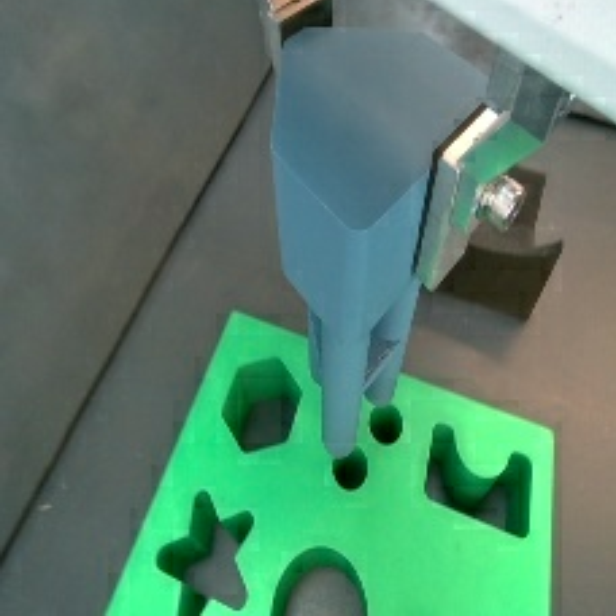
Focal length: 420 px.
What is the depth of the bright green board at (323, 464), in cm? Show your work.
Real size ≈ 24.0 cm
Edge pixels: (168, 464), (552, 464)
Size in the image = 552 - 168 = 384 px
Distance from the camera = focal length * real size / size in the image = 420 * 24.0 / 384 = 26.2 cm
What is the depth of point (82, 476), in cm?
31.2
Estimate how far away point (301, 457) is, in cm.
26.6
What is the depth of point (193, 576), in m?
0.277
